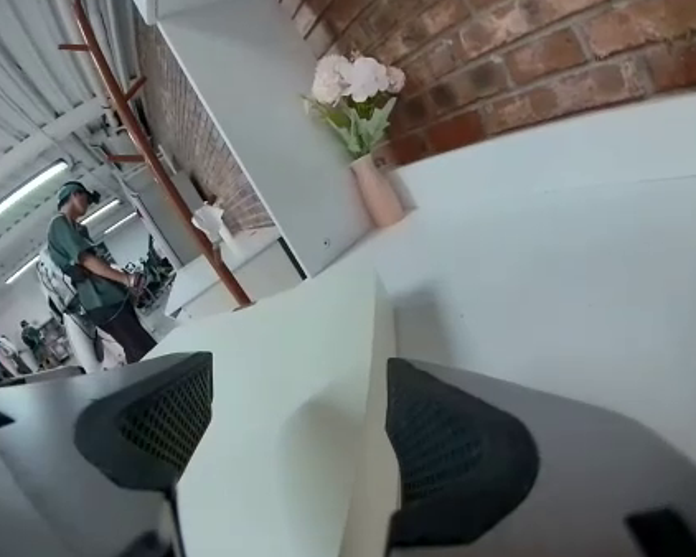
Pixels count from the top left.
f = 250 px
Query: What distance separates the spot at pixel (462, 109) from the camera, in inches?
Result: 13.8in or so.
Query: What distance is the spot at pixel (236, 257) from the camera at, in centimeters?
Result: It's about 101.3cm away.
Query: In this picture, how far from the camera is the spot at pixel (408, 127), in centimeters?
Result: Estimated at 43.8cm.
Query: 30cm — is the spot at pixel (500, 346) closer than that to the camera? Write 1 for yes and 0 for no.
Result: 1
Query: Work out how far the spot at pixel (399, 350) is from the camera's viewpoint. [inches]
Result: It's 8.8in away.
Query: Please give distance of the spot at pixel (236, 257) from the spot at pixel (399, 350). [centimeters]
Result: I'd say 96.0cm.
